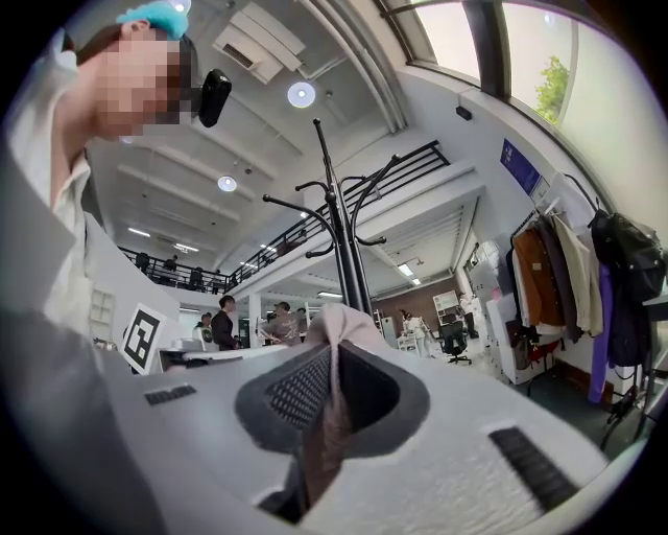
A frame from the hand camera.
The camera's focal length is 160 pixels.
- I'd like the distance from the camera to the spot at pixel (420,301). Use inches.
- 213.1in, roughly.
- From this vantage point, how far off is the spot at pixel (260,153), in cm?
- 387.6cm from the camera.
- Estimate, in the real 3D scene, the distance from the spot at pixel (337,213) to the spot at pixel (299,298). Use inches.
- About 231.4in apart.
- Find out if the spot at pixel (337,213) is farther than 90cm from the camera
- No
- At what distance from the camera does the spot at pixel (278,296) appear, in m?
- The depth is 5.331m.
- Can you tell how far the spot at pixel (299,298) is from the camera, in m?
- Close to 5.903m.
